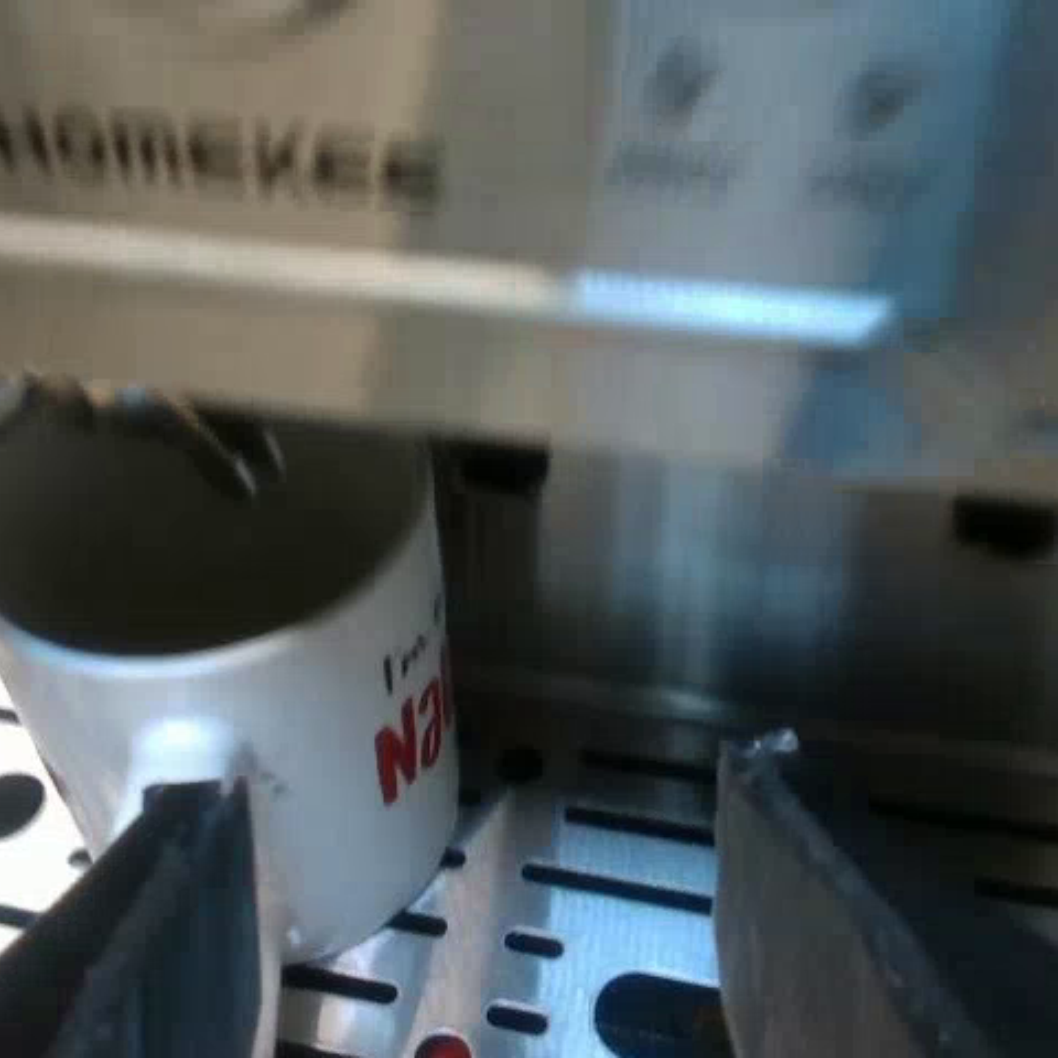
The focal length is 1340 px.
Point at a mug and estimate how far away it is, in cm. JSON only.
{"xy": [184, 629], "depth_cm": 21.4}
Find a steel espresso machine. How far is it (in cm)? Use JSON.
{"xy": [746, 303], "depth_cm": 10.6}
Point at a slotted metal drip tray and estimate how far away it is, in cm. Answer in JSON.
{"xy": [560, 920], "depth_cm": 27.9}
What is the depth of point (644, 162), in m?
0.100
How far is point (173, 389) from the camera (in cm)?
12.7
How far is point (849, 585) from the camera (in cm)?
27.0
